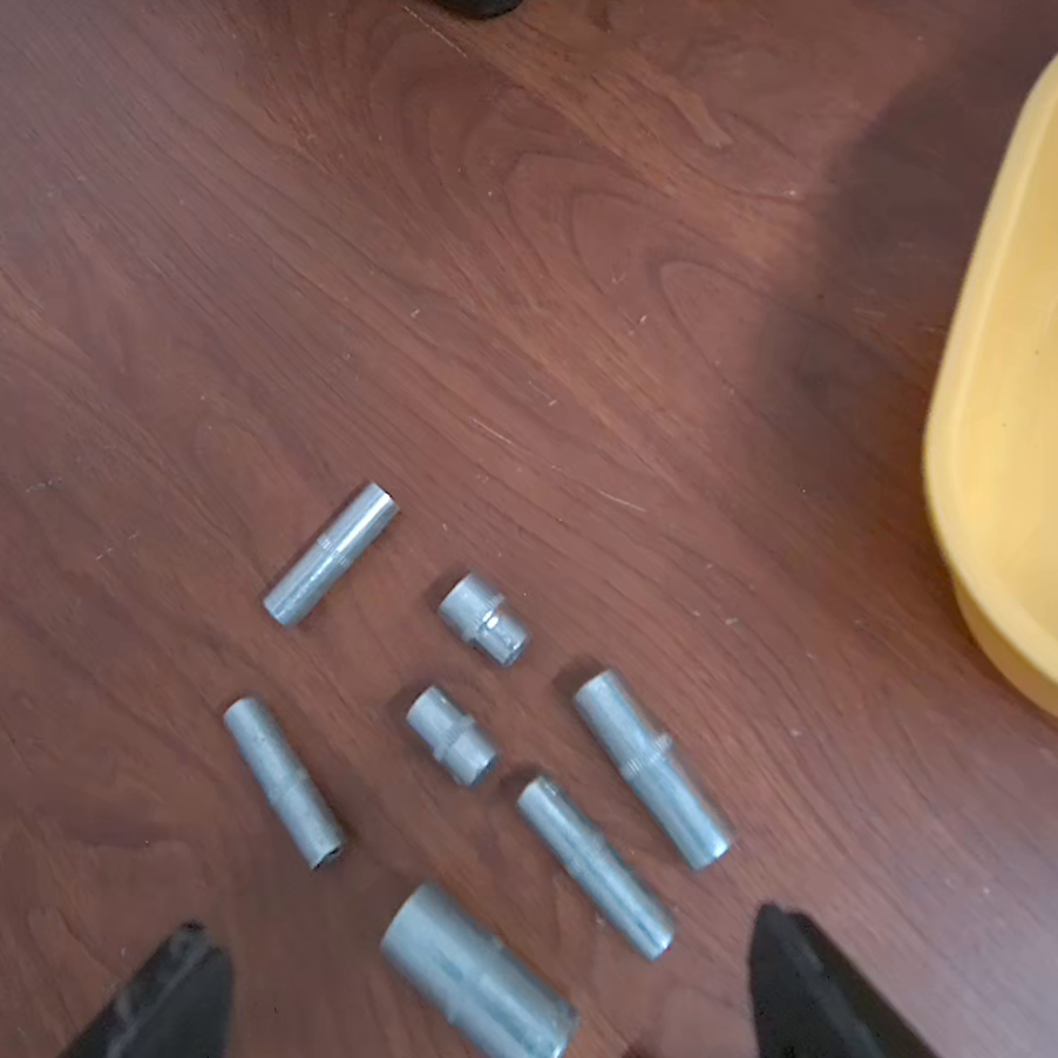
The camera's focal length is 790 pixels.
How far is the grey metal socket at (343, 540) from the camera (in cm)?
21.6
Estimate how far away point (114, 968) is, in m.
0.214
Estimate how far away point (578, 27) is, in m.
0.285
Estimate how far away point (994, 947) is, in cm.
17.9
